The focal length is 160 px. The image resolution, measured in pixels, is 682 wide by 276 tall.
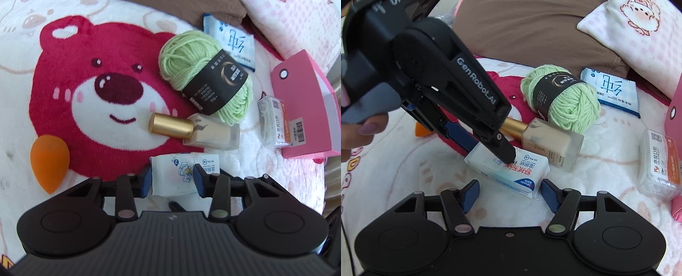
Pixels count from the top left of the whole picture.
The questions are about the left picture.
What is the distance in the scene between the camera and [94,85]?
0.506 ft

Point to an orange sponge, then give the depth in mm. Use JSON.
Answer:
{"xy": [49, 161], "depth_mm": 103}

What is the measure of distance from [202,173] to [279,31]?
36.2 centimetres

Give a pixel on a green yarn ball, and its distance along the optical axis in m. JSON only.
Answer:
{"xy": [205, 76], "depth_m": 0.149}

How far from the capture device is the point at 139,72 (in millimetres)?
177

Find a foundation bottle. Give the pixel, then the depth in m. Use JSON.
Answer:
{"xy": [211, 134], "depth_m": 0.175}

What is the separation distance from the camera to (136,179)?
11.1 centimetres

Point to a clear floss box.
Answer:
(275, 123)

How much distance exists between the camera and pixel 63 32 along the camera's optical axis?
146 millimetres

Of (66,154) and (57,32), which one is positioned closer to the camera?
(66,154)

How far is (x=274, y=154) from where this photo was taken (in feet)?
0.80

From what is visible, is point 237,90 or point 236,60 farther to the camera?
point 236,60

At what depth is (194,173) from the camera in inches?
5.45

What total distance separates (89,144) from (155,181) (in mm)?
75

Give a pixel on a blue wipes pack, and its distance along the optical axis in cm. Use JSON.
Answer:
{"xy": [232, 40], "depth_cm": 22.9}

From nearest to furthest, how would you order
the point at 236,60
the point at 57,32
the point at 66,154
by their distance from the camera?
the point at 66,154 < the point at 57,32 < the point at 236,60

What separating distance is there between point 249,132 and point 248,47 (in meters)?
0.16

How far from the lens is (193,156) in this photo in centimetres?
16.8

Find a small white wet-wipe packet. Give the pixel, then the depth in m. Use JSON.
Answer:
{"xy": [185, 164], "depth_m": 0.154}

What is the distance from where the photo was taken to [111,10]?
0.585 ft

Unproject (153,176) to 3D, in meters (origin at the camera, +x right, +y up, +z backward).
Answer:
(-0.018, -0.043, -0.145)

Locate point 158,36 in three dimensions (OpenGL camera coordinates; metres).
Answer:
(-0.019, 0.135, -0.199)

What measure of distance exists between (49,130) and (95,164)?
62mm
